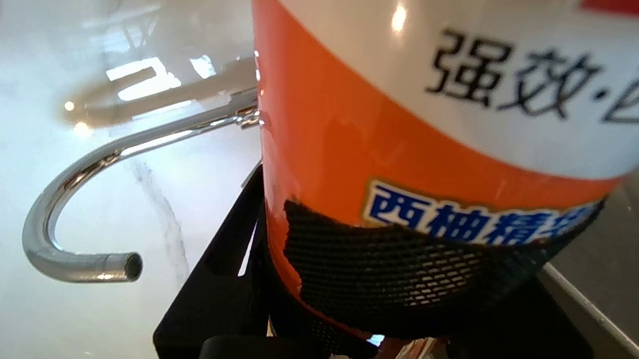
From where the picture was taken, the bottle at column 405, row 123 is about 5 cm away.
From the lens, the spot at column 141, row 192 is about 53 cm away.
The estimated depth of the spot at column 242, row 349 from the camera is 7 cm.
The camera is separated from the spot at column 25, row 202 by 43 cm.
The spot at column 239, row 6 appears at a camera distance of 42 cm.
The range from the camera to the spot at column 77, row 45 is 39 cm.
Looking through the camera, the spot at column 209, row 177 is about 56 cm away.
